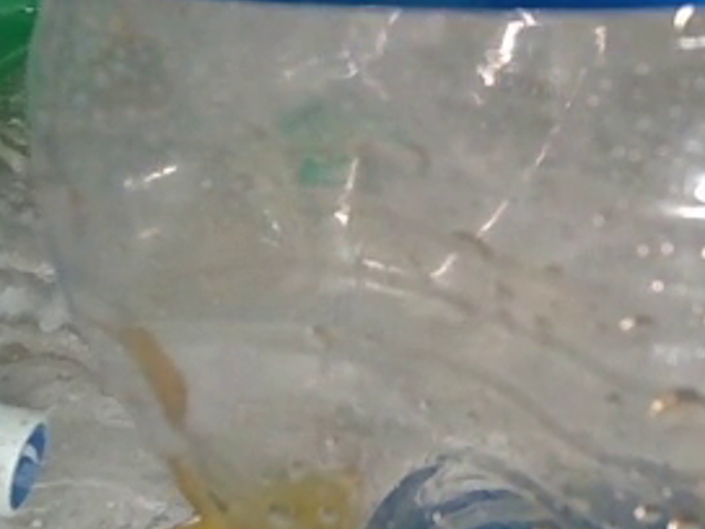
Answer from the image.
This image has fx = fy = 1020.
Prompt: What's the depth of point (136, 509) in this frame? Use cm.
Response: 34.7 centimetres.

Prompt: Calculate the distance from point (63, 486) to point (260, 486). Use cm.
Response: 30.2 centimetres.

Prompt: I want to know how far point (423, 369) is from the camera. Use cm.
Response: 5.9 centimetres.

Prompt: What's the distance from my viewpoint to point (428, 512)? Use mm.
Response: 59 millimetres.

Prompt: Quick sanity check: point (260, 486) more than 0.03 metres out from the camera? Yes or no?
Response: Yes.

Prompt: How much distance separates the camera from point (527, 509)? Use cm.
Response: 5.7 centimetres.

